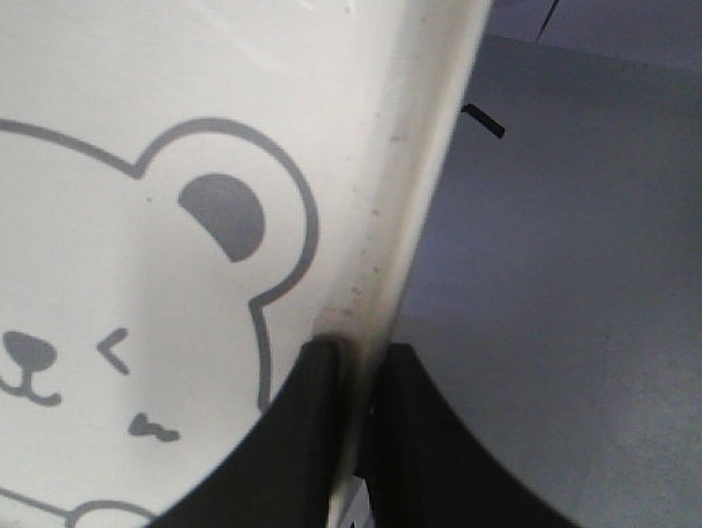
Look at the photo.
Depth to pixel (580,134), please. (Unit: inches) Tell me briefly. 41.0 inches or so.
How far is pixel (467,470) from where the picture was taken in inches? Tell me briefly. The camera is 3.1 inches from pixel (467,470).
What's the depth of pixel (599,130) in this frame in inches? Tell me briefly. Somewhere near 40.6 inches.
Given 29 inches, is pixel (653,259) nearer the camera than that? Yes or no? No.
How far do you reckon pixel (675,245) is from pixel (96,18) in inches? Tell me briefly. Roughly 41.4 inches.
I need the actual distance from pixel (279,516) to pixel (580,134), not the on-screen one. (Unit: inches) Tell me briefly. approx 41.9 inches
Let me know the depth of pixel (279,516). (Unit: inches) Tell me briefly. 2.7 inches.
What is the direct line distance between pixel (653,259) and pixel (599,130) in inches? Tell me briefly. 8.5 inches or so.
